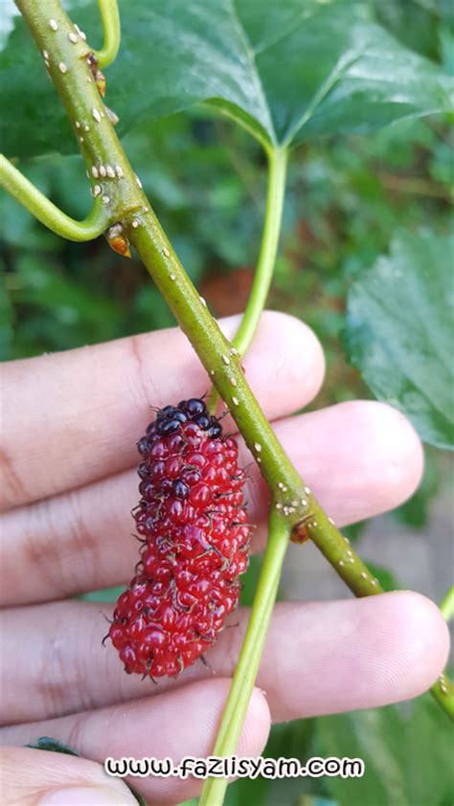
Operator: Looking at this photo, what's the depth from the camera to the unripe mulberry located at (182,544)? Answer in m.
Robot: 0.185 meters
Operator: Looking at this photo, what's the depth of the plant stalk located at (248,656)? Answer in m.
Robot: 0.182 meters
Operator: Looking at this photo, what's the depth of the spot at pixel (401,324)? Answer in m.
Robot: 0.233 meters
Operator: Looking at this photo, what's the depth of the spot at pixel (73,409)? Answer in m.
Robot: 0.222 meters
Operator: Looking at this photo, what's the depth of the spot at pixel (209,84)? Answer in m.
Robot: 0.214 meters
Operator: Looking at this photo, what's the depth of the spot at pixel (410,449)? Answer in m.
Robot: 0.222 meters
